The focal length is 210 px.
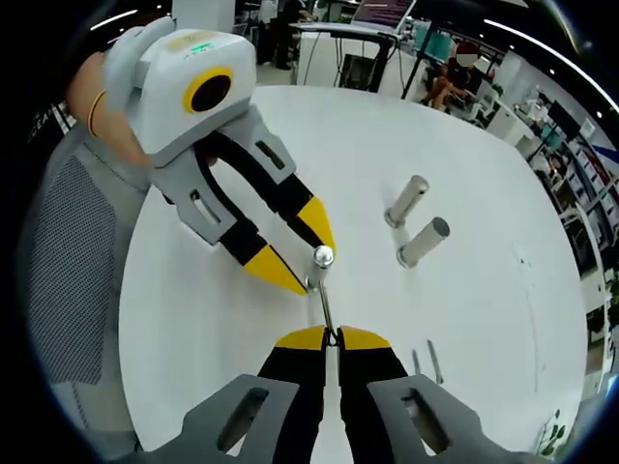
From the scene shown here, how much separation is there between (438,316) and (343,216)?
0.491 feet

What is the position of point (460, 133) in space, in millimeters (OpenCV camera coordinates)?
(374, -276, 410)

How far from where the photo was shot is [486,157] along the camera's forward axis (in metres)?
0.382

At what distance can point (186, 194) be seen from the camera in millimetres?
99

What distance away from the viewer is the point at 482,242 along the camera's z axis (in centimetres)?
23.4

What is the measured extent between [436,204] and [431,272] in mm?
106

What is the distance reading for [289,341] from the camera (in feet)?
0.284

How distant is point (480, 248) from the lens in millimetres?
227

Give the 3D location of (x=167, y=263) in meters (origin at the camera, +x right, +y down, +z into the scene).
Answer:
(-0.159, 0.028, 0.167)

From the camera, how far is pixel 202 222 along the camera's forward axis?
4.12 inches

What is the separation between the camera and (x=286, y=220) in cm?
14.0

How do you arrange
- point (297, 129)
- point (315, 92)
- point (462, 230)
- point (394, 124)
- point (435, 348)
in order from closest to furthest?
point (435, 348) → point (462, 230) → point (297, 129) → point (394, 124) → point (315, 92)

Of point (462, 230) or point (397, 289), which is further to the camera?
point (462, 230)

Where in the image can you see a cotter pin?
[325, 304]

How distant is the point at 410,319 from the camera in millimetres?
173

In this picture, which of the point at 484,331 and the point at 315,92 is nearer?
the point at 484,331

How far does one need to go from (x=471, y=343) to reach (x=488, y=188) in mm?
310

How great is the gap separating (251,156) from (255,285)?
109 millimetres
